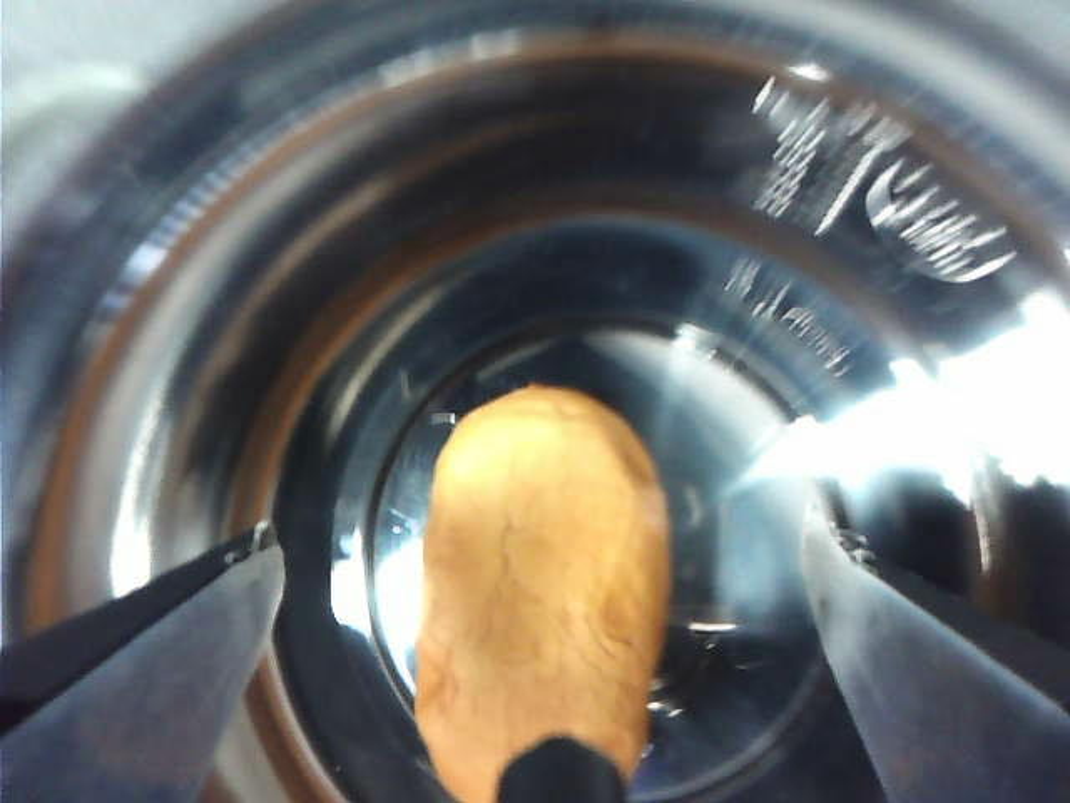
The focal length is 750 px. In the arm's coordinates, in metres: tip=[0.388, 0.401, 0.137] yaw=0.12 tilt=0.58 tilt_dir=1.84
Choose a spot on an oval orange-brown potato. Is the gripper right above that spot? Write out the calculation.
Oval orange-brown potato: at (539, 577)
Where the gripper would land: (547, 544)
Offset right in the image: about 0.000 m
Offset up in the image: about -0.005 m
Image right, in the arm's axes = (cos(yaw), sin(yaw)) = (cos(0.12), sin(0.12)) = (0.993, 0.120)
Image up, in the arm's axes = (-sin(yaw), cos(yaw)) = (-0.120, 0.993)
Move = offset right * image right + offset up * image up = 0.000 * (0.993, 0.120) + (-0.005) * (-0.120, 0.993) = (0.001, -0.005) m
Target = tip + move = (0.388, 0.401) + (0.001, -0.005) = (0.389, 0.396) m
Distance to move = sqrt(0.001^2 + (-0.005)^2) = 0.005 m
Lined up (within 0.02 m)? 0.005 < 0.02, so yes
